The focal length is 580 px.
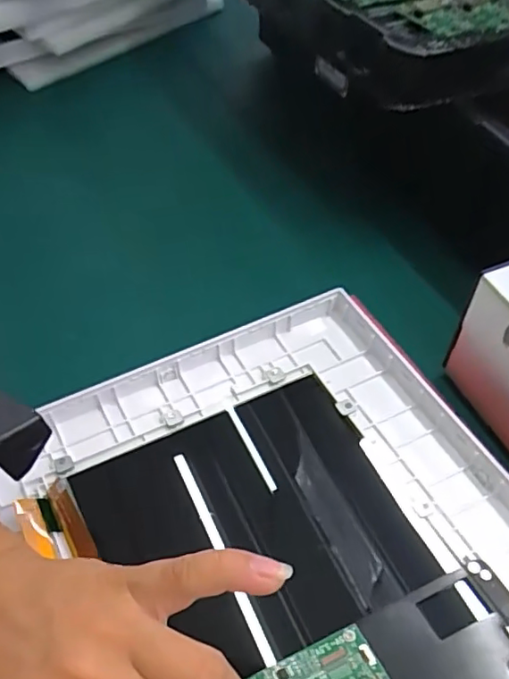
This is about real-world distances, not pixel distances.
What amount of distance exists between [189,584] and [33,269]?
766 millimetres

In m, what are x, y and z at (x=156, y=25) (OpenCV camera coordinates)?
(-0.109, -0.315, 0.698)

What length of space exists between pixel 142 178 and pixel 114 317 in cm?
24.5

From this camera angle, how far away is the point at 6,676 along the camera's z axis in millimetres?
174

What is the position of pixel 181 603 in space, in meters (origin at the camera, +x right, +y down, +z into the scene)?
(-0.027, 0.100, 0.200)

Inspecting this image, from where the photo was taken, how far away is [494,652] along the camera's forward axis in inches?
9.98

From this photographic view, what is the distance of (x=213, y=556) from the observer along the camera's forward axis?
0.198 metres

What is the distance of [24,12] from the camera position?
1.987 ft

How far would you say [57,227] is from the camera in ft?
2.683

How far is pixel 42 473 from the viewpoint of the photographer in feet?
1.056

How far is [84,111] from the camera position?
673 mm

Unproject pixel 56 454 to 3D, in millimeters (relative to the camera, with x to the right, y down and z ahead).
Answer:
(-118, 71, 331)

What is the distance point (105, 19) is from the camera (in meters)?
0.664

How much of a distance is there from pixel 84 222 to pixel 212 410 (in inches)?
20.77

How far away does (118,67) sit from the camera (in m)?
0.680

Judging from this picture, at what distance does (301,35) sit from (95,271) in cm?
44.2
